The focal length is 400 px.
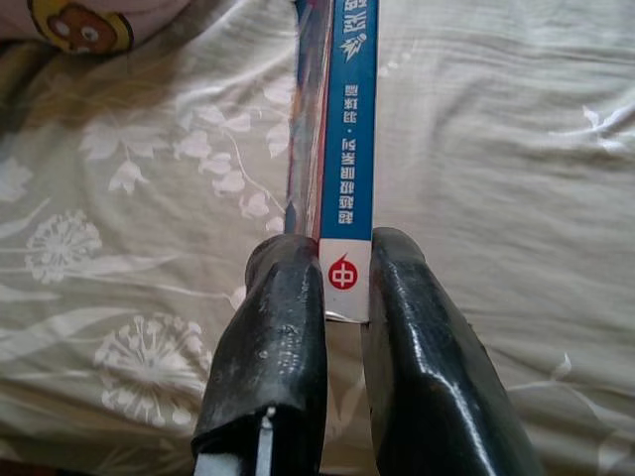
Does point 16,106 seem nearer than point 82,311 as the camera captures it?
No

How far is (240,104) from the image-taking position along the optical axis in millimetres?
355

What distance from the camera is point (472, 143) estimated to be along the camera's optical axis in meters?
0.344

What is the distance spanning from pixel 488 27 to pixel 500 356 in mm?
327

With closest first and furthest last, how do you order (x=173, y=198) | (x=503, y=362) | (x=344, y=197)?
1. (x=344, y=197)
2. (x=503, y=362)
3. (x=173, y=198)

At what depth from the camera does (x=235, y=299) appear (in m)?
0.290

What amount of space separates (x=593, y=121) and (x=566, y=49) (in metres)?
0.090

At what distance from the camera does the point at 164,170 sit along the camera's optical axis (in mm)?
328

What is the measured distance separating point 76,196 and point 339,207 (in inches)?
11.95

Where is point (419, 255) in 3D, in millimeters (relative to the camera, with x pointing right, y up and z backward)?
(23, -4, -85)

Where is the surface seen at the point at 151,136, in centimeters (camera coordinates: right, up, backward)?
(-14.0, 8.5, -34.0)

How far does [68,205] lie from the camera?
31.7 cm

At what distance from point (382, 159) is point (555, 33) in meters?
0.243

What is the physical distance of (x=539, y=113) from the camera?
35.7cm

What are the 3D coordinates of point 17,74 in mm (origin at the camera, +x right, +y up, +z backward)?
(-262, 142, -350)

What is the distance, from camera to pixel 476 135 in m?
0.347

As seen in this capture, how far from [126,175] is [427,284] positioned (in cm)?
31.4

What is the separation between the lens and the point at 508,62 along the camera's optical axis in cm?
38.1

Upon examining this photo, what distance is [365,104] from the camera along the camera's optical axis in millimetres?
96

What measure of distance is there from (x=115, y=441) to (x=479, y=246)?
0.309 m

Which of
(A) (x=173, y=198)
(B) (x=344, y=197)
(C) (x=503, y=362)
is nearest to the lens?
(B) (x=344, y=197)

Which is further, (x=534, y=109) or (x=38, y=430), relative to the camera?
(x=534, y=109)
